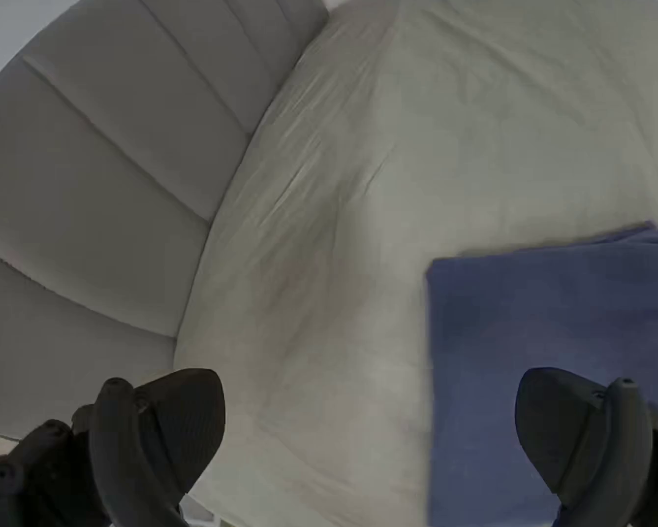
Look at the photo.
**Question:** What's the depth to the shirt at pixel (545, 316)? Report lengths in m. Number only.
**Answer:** 0.146

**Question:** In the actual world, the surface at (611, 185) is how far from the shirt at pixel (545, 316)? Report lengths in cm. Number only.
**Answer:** 16.1

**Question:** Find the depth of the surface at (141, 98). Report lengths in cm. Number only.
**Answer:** 25.0

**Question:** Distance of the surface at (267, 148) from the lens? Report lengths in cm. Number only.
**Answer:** 39.5

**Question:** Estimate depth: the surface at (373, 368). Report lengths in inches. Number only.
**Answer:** 8.2

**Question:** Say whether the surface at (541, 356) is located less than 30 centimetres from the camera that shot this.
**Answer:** yes

